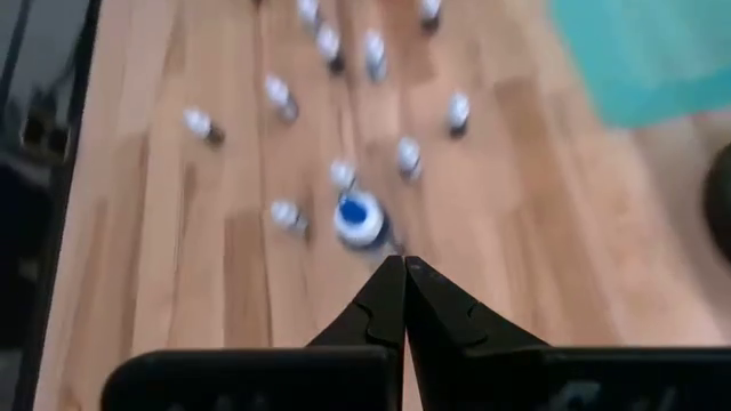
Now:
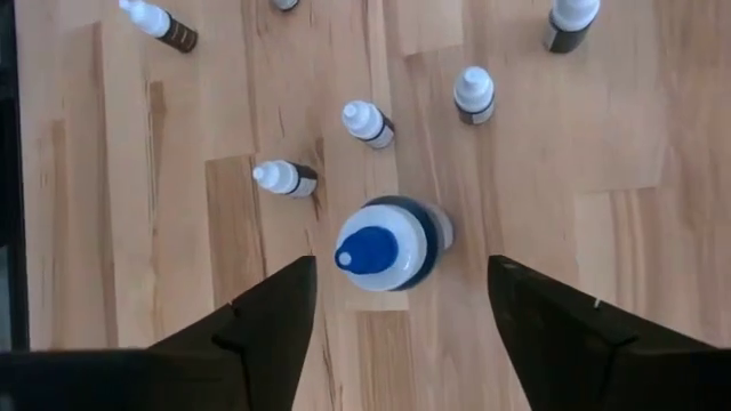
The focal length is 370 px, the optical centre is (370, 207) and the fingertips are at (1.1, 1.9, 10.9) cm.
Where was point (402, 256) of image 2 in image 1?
[369, 218]
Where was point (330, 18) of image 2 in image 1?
[317, 124]
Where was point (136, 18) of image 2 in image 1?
[192, 122]
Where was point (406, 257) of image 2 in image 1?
[371, 219]
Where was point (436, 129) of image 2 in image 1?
[387, 186]
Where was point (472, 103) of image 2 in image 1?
[408, 164]
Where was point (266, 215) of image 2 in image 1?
[270, 252]
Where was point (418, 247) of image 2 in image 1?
[378, 219]
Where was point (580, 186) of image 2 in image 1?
[476, 214]
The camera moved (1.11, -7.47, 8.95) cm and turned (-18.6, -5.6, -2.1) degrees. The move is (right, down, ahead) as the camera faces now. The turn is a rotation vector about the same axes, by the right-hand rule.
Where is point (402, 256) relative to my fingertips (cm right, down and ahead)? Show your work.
In image 1: (369, 218)
Lens distortion: small
Without the rotation = (369, 218) rotated by (18.6, 5.6, 2.1) degrees = (408, 95)
Shift in y = 95 − 256 = -161 px
Pixels from centre = 95 − 207 = -112 px
Depth = (focal length × move down − pixels from centre × move ahead) / shift = (370 × (-7.47) − (-112) × 8.95) / (-161) = (-2763.9 − (-1002.4)) / (-161) = -1761.5 / (-161) = 10.9 cm
Right of the camera = (x − centre x) × depth / focal length = (402 − 370) × 10.9 / 370 = 0.9 cm
Down from the camera = (y − centre y) × depth / focal length = (256 − 207) × 10.9 / 370 = 1.4 cm
Offset = (right, down, depth) − fingertips = (0.9, 1.4, 10.9) − (1.1, 1.9, 10.9) = (-0.2, -0.5, 0.0) cm
Between the fingers? yes
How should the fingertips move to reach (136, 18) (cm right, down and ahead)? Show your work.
In image 1: (192, 122)
Lens distortion: small
Without the rotation = (192, 122) rotated by (18.6, 5.6, 2.1) degrees = (219, -20)
Shift in x = 219 − 136 = 83 px
Pixels from centre = 219 − 370 = -151 px
Depth = (focal length × move right − pixels from centre × move ahead) / shift = (370 × 1.11 − (-151) × 8.95) / 83 = (410.7 − (-1351.45)) / 83 = 1762.15 / 83 = 21.2 cm
Right of the camera ≈ -13.6 cm
Down from the camera ≈ -11.0 cm
Offset = (right, down, depth) − fingertips = (-13.6, -11.0, 21.2) − (1.1, 1.9, 10.9) = (-14.7, -12.9, 10.3) cm
Between the fingers? no
